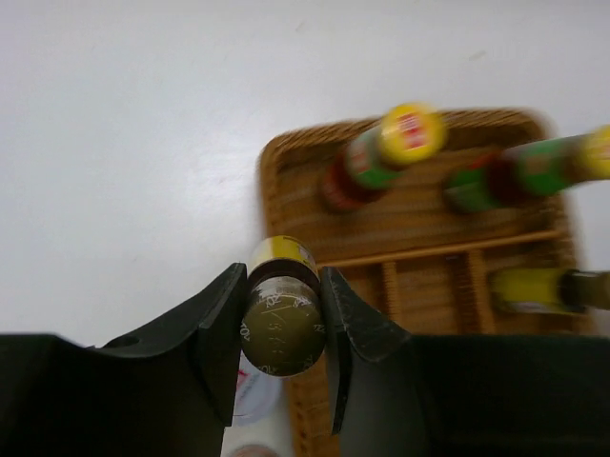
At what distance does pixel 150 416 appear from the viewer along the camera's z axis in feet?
0.197

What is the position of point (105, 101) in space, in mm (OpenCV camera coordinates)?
(-198, -135, 382)

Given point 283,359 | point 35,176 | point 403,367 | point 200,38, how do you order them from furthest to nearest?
point 200,38 > point 35,176 > point 283,359 > point 403,367

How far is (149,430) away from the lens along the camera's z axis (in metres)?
0.062

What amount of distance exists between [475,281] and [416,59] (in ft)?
0.839

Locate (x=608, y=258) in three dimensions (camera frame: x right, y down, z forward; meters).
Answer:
(0.356, 0.030, 0.424)

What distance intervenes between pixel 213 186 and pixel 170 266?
92 mm

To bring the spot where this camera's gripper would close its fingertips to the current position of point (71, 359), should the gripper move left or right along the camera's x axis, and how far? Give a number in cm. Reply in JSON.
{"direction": "left", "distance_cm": 2.0}

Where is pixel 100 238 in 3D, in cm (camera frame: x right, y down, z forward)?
(-19.6, 0.6, 36.9)

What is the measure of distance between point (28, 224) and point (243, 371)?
10.37 inches

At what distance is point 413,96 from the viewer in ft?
1.371

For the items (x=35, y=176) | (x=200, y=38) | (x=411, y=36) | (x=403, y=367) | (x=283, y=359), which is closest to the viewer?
(x=403, y=367)

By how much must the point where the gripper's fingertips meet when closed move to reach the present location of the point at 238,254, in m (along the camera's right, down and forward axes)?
(-0.055, 0.006, 0.232)

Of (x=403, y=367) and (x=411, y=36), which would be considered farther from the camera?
(x=411, y=36)

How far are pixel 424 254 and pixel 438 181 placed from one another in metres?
0.107

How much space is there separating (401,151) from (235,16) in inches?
11.95

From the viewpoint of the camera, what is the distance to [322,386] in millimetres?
370

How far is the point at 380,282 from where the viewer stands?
375mm

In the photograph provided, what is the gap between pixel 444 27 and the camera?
43.0cm

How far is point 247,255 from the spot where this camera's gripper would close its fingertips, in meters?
0.238

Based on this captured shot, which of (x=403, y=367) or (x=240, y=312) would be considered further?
(x=240, y=312)

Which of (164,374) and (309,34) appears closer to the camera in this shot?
(164,374)

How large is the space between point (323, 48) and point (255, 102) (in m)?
0.099

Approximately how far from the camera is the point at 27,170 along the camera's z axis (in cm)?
36.7

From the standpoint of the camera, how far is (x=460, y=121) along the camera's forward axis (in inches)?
14.08

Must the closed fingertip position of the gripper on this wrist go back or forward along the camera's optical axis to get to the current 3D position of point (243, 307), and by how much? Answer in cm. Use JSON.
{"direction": "back", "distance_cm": 1.8}

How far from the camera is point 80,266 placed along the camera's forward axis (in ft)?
1.195
